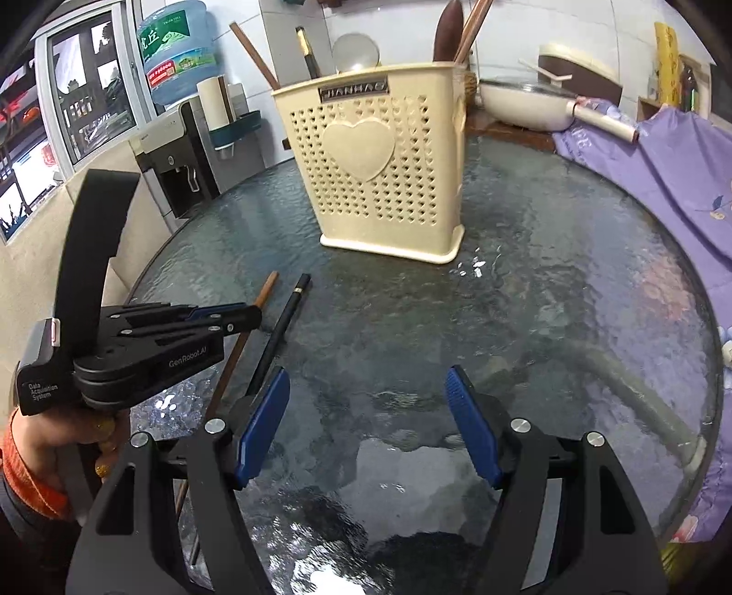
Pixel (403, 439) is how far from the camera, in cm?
13.9 cm
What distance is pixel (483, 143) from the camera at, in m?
0.481 m
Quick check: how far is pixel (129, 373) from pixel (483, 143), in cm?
62.6 cm
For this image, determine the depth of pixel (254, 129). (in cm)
74.9 cm
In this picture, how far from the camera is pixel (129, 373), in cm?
8.1 cm
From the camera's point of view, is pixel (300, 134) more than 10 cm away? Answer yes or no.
yes
